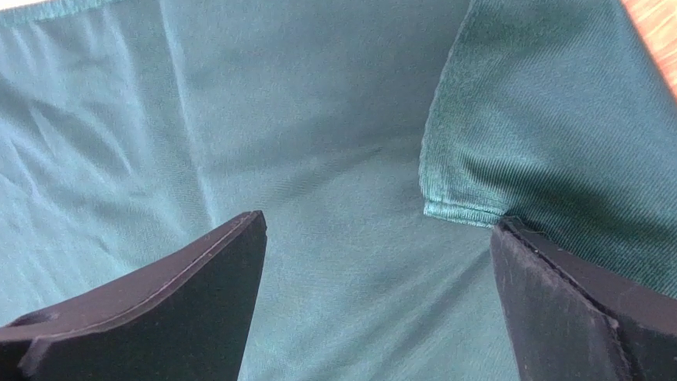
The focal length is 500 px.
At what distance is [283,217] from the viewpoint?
19.3 centimetres

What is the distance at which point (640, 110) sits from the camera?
0.114 meters

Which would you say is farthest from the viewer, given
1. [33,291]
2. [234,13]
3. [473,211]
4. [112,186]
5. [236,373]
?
[33,291]

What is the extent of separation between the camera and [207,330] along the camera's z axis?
4.17 inches

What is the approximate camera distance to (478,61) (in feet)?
0.433

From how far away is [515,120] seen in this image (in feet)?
0.425

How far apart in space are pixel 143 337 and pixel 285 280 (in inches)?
4.81

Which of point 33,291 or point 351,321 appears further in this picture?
point 33,291

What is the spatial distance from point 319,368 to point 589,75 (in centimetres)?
15.1

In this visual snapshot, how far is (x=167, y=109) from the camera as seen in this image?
20.6 cm

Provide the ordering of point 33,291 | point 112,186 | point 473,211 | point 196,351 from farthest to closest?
point 33,291
point 112,186
point 473,211
point 196,351

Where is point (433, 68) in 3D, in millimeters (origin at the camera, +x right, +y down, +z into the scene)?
(28, -36, 145)

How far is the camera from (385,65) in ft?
0.498

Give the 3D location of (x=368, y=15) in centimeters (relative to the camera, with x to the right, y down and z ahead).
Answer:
(0.9, -5.3, 14.9)

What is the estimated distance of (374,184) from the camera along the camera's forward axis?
6.64 inches

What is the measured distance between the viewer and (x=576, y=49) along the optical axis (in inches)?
4.66

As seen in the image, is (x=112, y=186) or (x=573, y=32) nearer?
(x=573, y=32)

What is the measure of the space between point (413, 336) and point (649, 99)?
0.363ft

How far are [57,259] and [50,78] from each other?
0.339 ft

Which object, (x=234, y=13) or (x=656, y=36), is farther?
(x=234, y=13)

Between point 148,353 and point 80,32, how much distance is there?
18.3cm

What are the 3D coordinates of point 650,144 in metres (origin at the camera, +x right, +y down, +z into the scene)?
(0.076, -0.011, 0.115)

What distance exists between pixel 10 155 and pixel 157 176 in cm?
11.1
